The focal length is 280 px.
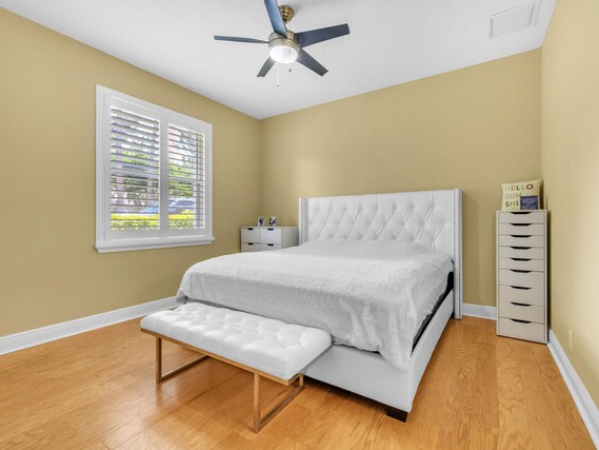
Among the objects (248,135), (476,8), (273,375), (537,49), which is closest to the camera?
(273,375)

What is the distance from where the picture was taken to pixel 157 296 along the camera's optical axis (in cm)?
343

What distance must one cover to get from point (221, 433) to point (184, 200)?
285 cm

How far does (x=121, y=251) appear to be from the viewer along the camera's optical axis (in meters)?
3.09

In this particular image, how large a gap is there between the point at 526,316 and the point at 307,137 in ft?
11.2

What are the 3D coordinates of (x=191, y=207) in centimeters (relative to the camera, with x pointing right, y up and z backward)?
(-141, 24, -377)

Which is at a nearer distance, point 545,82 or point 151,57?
point 545,82

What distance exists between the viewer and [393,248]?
9.61 feet

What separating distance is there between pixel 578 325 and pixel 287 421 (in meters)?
1.83

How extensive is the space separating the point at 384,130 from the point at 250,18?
199 centimetres

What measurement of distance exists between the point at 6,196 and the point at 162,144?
57.2 inches

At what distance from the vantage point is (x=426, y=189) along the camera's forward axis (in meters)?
3.28

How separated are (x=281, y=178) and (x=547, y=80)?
134 inches

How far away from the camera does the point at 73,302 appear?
9.06ft

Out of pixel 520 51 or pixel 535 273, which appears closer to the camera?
pixel 535 273

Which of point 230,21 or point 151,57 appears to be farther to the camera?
point 151,57

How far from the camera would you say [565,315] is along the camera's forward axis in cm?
189

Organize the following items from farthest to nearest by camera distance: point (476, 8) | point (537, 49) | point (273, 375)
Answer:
point (537, 49) → point (476, 8) → point (273, 375)

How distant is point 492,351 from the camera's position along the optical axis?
2.19 metres

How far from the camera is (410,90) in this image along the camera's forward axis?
3.38 m

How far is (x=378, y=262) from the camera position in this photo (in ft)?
7.49

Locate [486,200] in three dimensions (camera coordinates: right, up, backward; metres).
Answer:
(2.03, 0.26, -2.93)

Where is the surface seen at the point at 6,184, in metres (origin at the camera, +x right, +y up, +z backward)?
(-2.35, 0.32, -2.39)
